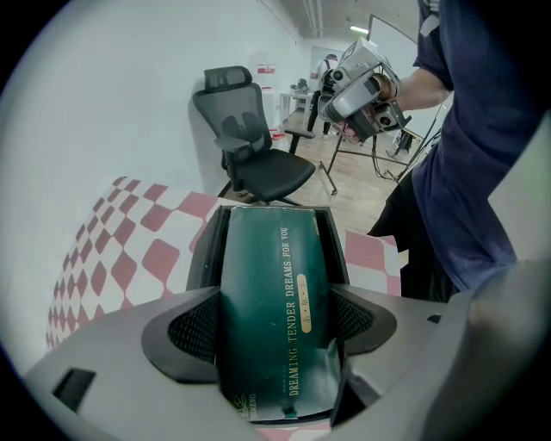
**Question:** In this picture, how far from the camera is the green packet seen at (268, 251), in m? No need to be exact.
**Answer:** 0.10m, roughly.

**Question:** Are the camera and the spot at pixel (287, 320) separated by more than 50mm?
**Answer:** yep

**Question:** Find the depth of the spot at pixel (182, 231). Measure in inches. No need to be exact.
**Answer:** About 9in.

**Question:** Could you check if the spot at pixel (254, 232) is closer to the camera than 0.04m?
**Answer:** nope

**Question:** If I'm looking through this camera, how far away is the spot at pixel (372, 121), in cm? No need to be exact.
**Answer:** The camera is 16cm from the spot at pixel (372, 121).

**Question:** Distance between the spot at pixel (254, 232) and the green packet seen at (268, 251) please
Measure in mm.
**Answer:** About 20mm.

